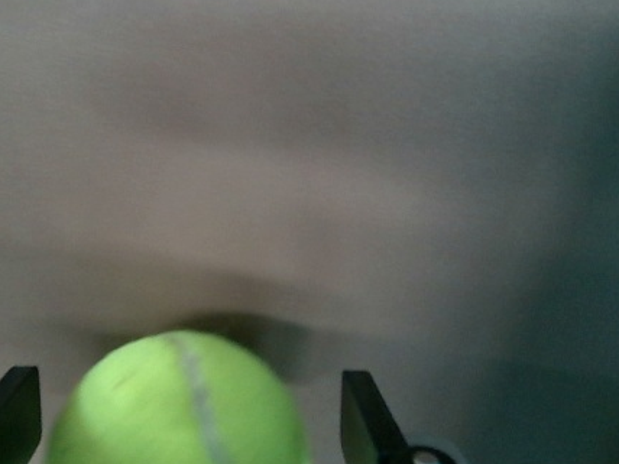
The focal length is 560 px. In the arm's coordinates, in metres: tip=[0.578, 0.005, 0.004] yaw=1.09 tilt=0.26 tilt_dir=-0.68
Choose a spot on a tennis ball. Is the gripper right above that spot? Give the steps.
Tennis ball: pixel (178, 434)
Where the gripper would land: (197, 372)
Offset right in the picture ≈ 0.001 m
Offset up in the picture ≈ 0.020 m (as if seen from straight overhead; perspective puts the point's pixel below the landing spot)
Picture right, in the arm's axes = (cos(yaw), sin(yaw)) = (cos(1.09), sin(1.09)) = (0.462, 0.887)
Picture up, in the arm's axes = (-sin(yaw), cos(yaw)) = (-0.887, 0.462)
Move = offset right × picture right + offset up × picture up = 0.001 × (0.462, 0.887) + 0.020 × (-0.887, 0.462) = (-0.017, 0.010) m
Goal = tip + move = (0.578, 0.005) + (-0.017, 0.010) = (0.561, 0.015) m
Length of the move = √((-0.017)² + 0.010²) = 0.01972 m
Lined up (within 0.02 m)? 0.01972 < 0.02, so yes
